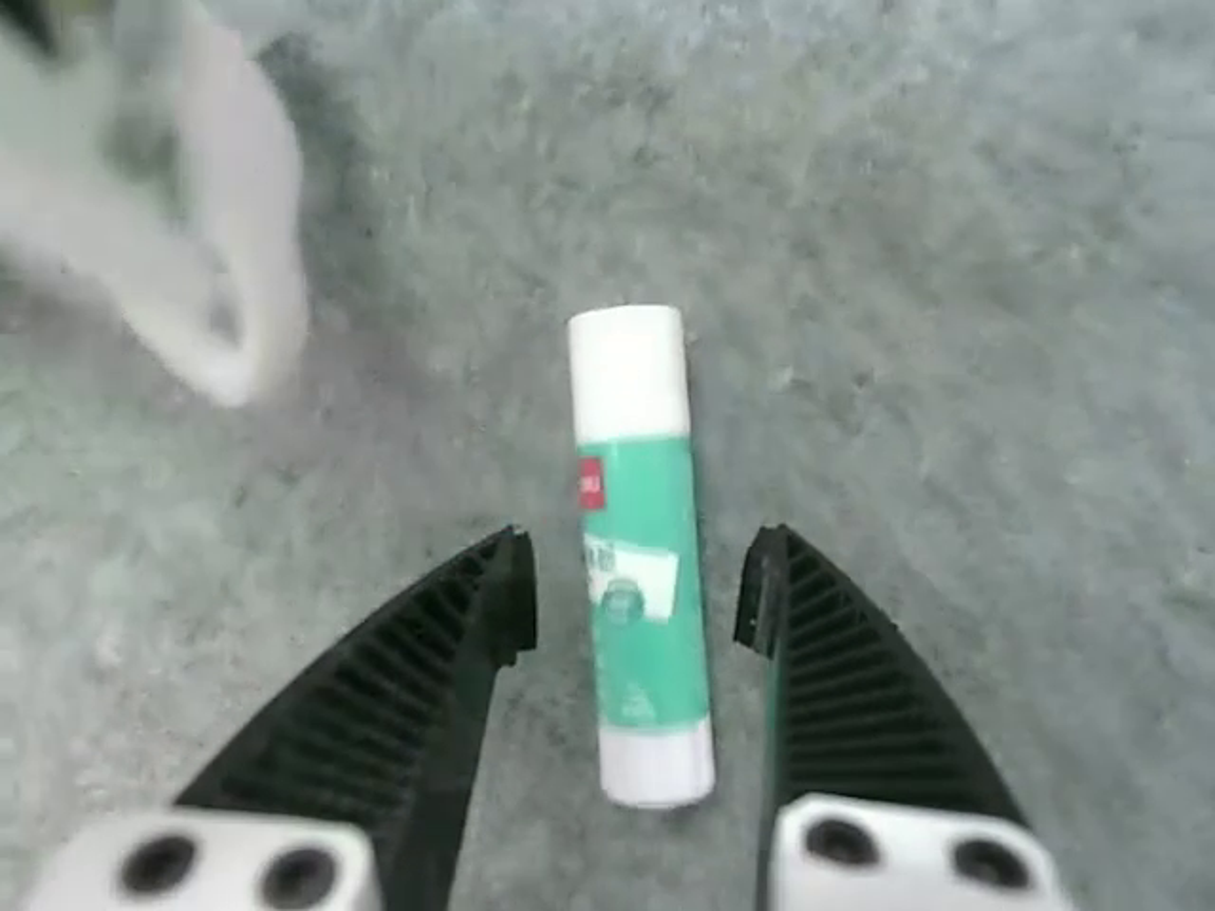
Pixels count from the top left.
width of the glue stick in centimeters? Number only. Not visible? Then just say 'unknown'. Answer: 2.0
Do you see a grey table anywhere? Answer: Yes
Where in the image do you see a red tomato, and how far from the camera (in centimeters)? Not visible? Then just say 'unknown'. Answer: unknown
